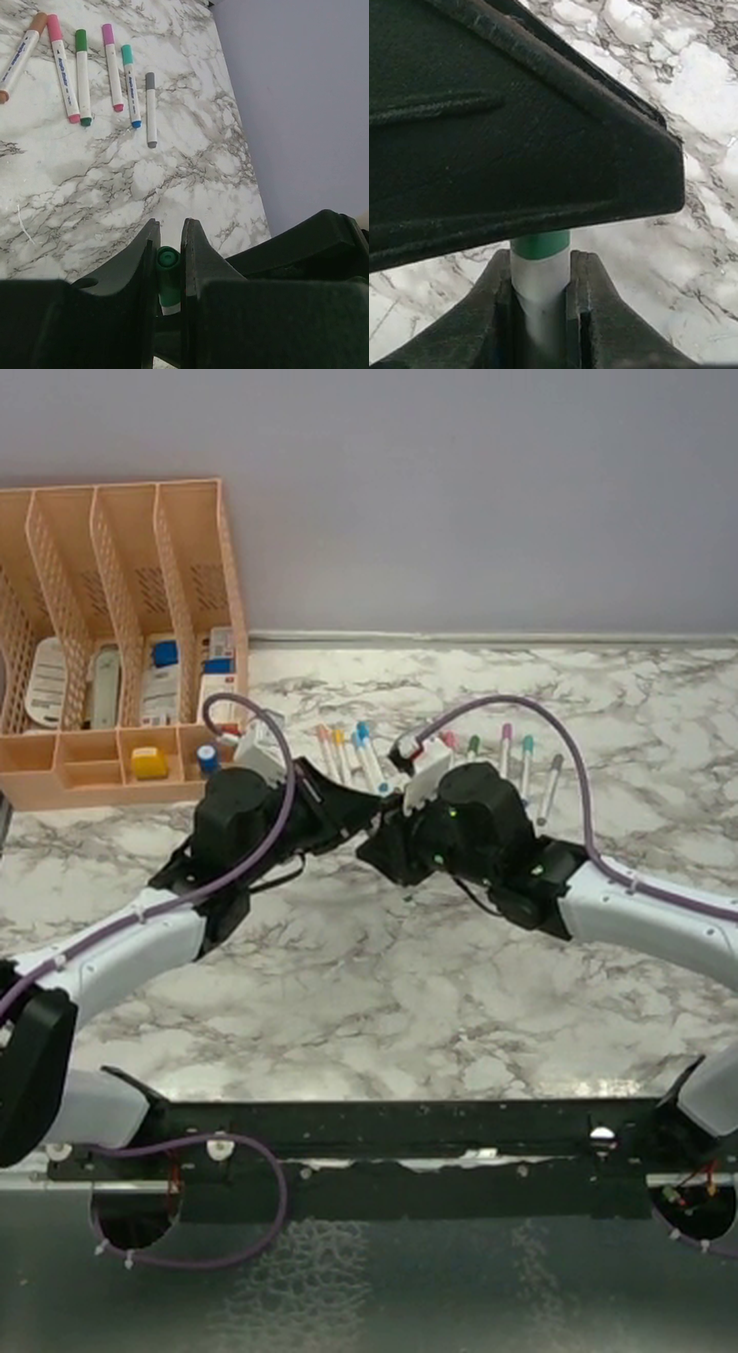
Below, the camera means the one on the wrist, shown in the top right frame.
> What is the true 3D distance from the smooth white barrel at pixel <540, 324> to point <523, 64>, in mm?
54 mm
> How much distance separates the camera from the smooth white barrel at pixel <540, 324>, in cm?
11 cm from the camera.
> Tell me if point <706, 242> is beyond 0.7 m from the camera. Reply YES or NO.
NO.
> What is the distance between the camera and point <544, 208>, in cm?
10 cm.
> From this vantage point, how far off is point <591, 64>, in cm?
Point <591, 64> sits about 11 cm away.
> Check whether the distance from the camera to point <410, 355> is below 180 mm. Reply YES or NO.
YES.
